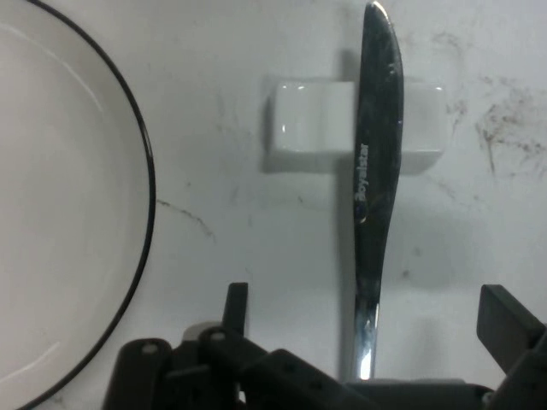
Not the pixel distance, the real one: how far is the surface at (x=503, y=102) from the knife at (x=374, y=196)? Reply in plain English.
The Euclidean distance from the surface at (x=503, y=102) to the knife at (x=374, y=196) measures 78 mm.
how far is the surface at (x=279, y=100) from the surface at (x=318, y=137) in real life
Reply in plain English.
The surface at (x=279, y=100) lies at a distance from the surface at (x=318, y=137) of about 23 mm.
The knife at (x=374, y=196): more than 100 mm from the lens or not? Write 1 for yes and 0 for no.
1
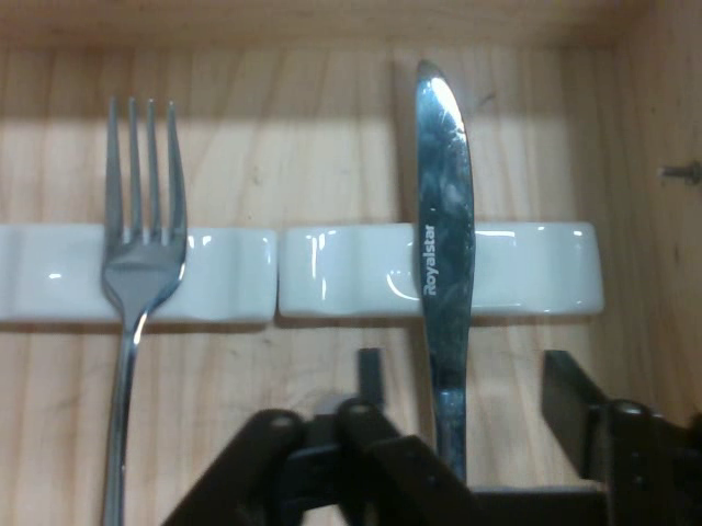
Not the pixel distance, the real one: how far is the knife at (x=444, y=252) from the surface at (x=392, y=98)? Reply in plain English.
The Euclidean distance from the knife at (x=444, y=252) to the surface at (x=392, y=98) measures 64 mm.
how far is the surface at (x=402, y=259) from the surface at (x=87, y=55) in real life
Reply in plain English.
The surface at (x=402, y=259) lies at a distance from the surface at (x=87, y=55) of about 138 mm.
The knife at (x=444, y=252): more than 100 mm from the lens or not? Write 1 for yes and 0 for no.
1
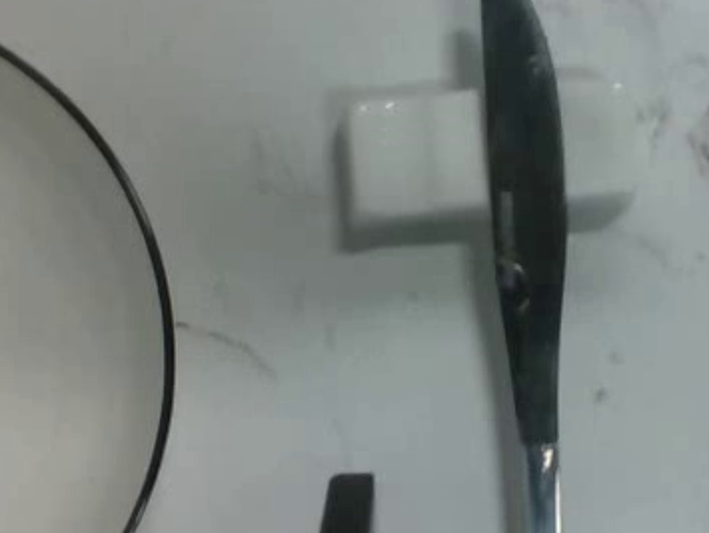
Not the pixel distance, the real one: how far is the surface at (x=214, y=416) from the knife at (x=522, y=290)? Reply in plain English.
The Euclidean distance from the surface at (x=214, y=416) to the knife at (x=522, y=290) measures 87 mm.
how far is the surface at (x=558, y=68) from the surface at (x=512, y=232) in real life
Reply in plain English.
The surface at (x=558, y=68) lies at a distance from the surface at (x=512, y=232) of about 53 mm.
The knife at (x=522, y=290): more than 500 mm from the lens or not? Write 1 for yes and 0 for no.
0
